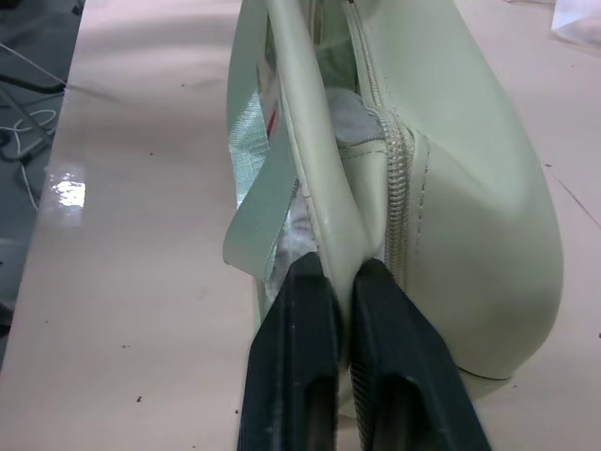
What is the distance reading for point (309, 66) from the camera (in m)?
0.088

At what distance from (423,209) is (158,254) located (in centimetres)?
18.8

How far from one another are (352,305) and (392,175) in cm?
3.6

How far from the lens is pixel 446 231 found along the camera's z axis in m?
0.101

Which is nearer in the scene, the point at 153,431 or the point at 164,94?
the point at 153,431

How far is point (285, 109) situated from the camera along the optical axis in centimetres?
8.6

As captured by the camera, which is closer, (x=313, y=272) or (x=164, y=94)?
(x=313, y=272)

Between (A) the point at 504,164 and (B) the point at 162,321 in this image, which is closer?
(A) the point at 504,164

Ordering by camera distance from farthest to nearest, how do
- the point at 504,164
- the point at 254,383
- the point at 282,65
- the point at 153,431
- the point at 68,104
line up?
the point at 68,104 > the point at 153,431 > the point at 504,164 > the point at 282,65 > the point at 254,383

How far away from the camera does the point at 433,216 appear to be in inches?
3.93

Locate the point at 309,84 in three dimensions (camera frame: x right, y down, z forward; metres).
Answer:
(0.003, -0.033, 0.086)

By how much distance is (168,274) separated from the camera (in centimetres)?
23.0

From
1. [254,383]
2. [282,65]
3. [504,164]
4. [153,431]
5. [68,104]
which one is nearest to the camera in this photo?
[254,383]

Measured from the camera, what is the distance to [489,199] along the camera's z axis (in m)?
0.104

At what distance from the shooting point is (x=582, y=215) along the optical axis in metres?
0.268

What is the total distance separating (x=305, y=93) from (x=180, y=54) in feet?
1.157

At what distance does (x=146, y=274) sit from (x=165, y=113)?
0.160m

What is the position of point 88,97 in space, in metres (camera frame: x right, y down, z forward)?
(-0.191, -0.116, 0.333)

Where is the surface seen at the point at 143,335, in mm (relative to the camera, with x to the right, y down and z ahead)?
(-87, 62, 208)

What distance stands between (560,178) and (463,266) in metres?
0.249

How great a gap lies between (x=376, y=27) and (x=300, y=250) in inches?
3.40

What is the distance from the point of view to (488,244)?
10.4 centimetres

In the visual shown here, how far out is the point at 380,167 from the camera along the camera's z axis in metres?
0.092
